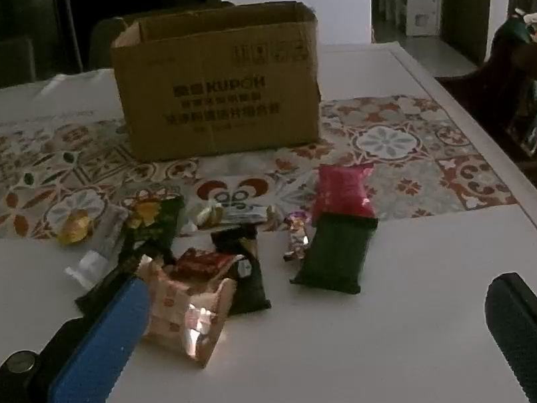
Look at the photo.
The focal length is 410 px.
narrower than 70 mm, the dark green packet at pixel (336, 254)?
Yep.

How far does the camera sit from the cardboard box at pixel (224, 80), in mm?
About 430 mm.

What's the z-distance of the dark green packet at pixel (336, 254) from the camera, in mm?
About 316 mm.

